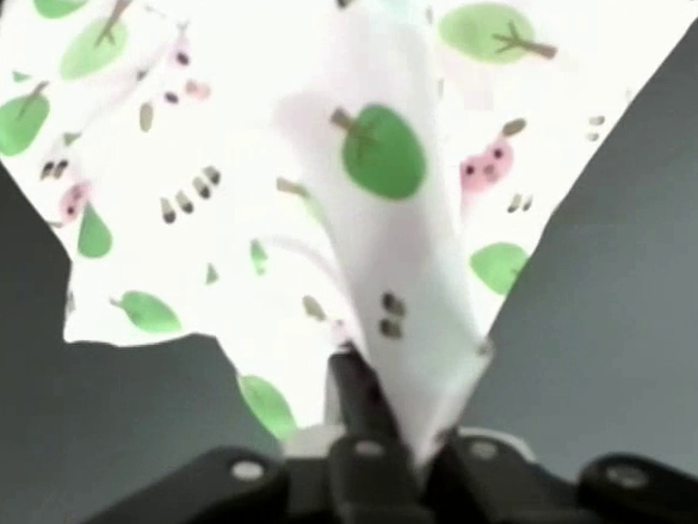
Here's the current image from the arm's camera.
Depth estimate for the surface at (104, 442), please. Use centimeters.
Roughly 30.2 cm

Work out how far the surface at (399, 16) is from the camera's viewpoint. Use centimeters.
Roughly 16.1 cm

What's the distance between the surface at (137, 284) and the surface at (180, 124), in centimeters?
Roughly 4.6 cm

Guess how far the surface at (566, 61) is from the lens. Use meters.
Roughly 0.206 m

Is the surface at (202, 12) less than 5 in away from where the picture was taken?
No

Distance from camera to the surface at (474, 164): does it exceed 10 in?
No

